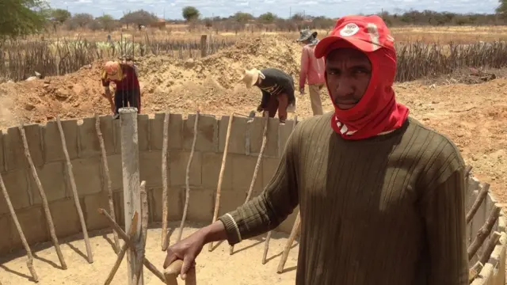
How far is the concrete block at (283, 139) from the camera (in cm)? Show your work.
Edge pixels: (294, 119), (278, 155)
Physical span: about 40.4 cm
Span in the image = sqrt((294 - 278)^2 + (155 - 119)^2) = 39 px
Focal length: about 480 px
Distance = focal length * physical span / span in the image = 480 * 40.4 / 39 = 497.2 cm
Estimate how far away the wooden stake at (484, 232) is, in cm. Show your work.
Edge pixels: (500, 207), (468, 258)
Physical span: about 35.1 cm
Span in the image = sqrt((500 - 468)^2 + (258 - 207)^2) = 60 px
Distance = focal length * physical span / span in the image = 480 * 35.1 / 60 = 280.8 cm
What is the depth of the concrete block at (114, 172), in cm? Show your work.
Edge pixels: (113, 154), (118, 189)
Physical span: about 37.8 cm
Span in the image = sqrt((118 - 113)^2 + (189 - 154)^2) = 35 px
Distance = focal length * physical span / span in the image = 480 * 37.8 / 35 = 518.4 cm
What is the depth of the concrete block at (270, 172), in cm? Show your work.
Edge pixels: (267, 157), (264, 187)
Physical span: about 30.9 cm
Span in the image = sqrt((267 - 264)^2 + (187 - 157)^2) = 30 px
Distance = focal length * physical span / span in the image = 480 * 30.9 / 30 = 494.4 cm
